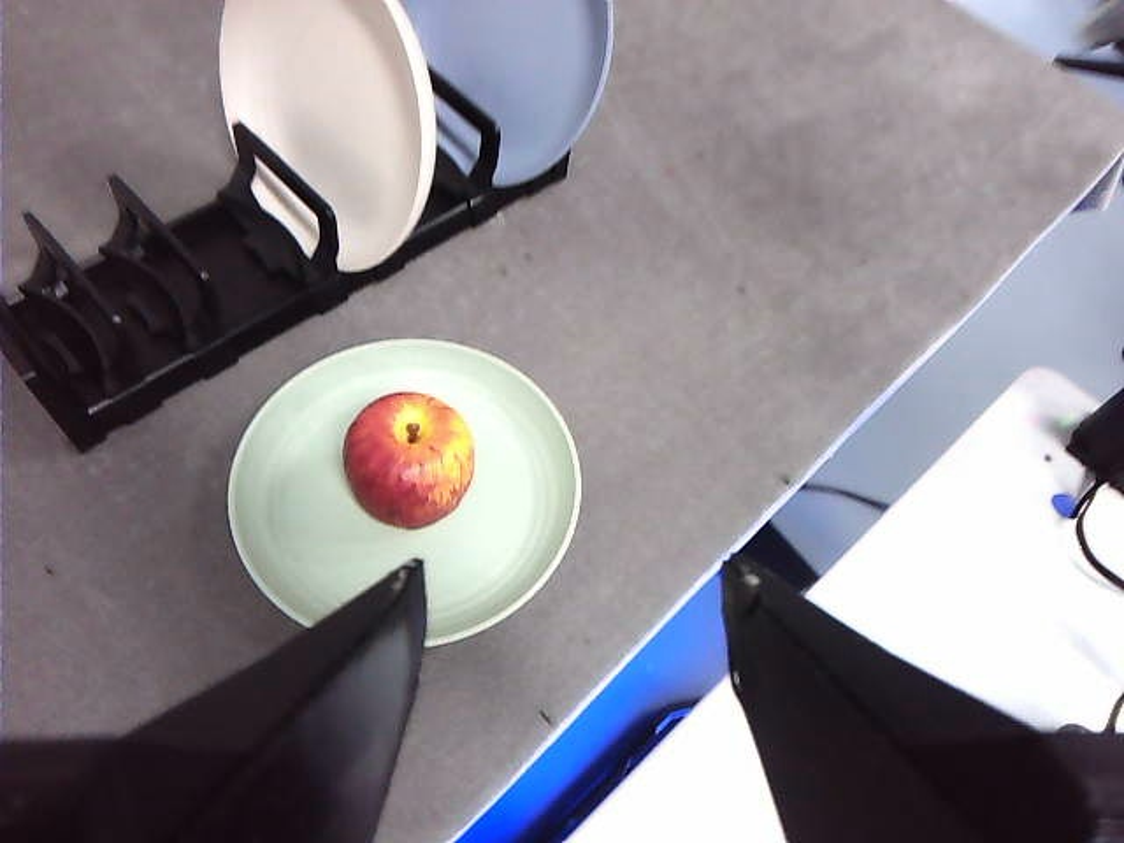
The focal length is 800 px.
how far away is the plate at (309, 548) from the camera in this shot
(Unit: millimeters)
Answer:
The depth is 459 millimeters.
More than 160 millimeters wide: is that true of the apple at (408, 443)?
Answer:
no
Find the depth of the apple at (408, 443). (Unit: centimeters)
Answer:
The camera is 43.4 centimeters from the apple at (408, 443).
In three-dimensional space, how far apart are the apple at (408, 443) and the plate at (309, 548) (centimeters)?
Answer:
About 9.0 centimeters.
